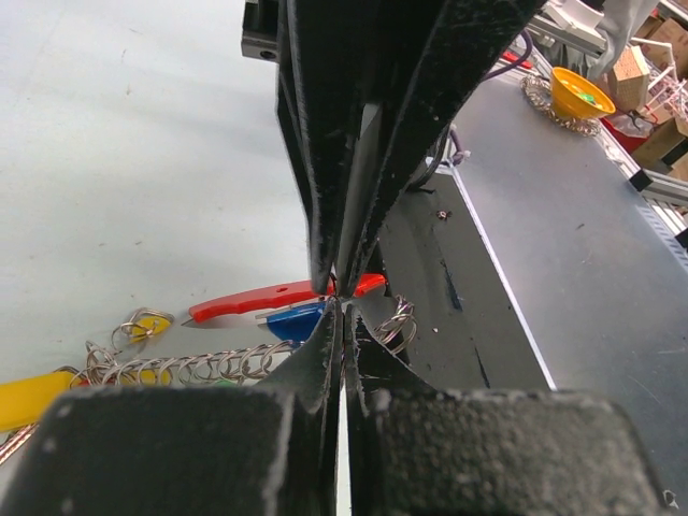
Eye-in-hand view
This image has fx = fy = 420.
[request] Is the distance from the camera to the point at (x=565, y=131) greater than the distance to the point at (x=507, y=500)? True or false?
[reply] true
[request] Could you work out the distance between the point at (x=507, y=500) and the point at (x=275, y=132)?
[reply] 39.9 cm
[request] what is distance between the point at (x=647, y=47) and the point at (x=651, y=290)
[reply] 297.1 cm
[request] How much distance separates the camera from the point at (x=568, y=217)?
[reply] 50.9 cm
